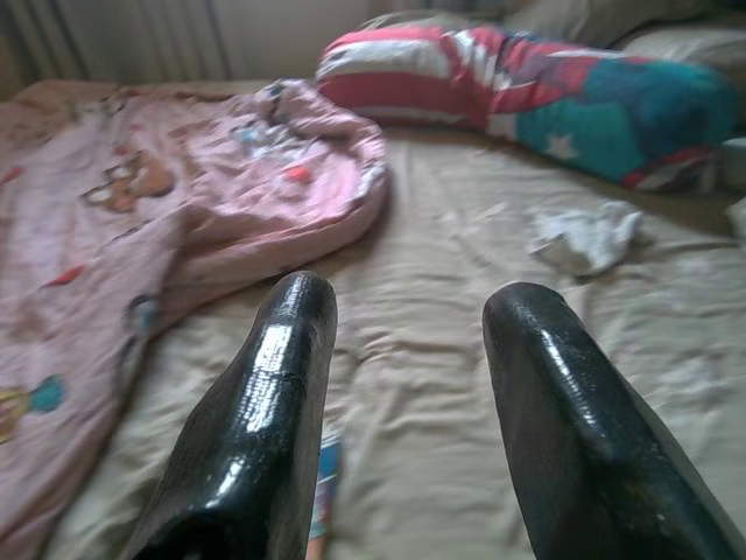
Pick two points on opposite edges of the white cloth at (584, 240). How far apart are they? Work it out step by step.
Real size ≈ 18.6 cm
Edge pixels: (529, 249), (643, 232)
Size in pixels = √((643 - 529)² + (249 - 232)²) = 115 px
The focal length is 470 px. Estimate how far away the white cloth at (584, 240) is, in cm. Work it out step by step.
Distance from the camera = focal length × real size / size in pixels = 470 × 18.6 / 115 = 76.0 cm
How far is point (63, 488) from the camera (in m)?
0.439
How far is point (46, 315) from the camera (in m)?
0.588
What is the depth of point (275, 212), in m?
0.731
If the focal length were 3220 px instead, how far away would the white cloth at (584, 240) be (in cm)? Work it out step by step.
Distance from the camera = focal length × real size / size in pixels = 3220 × 18.6 / 115 = 520.8 cm
